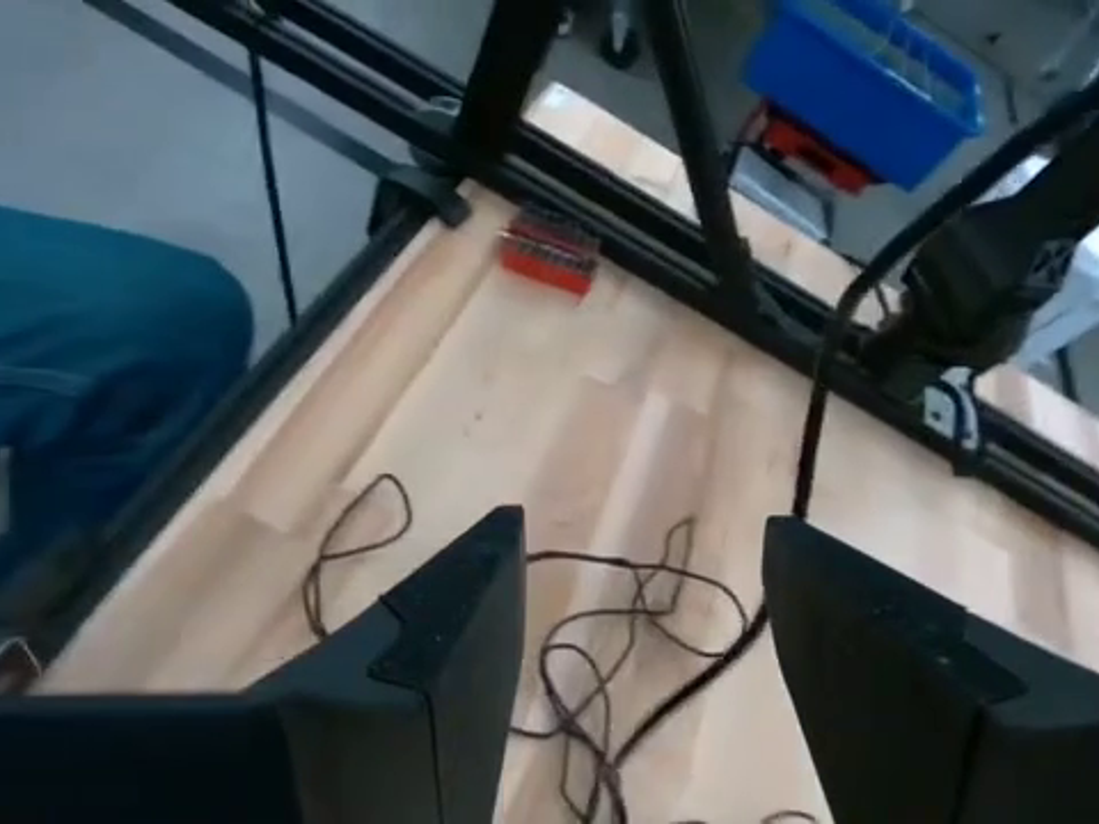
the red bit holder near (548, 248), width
69 millimetres

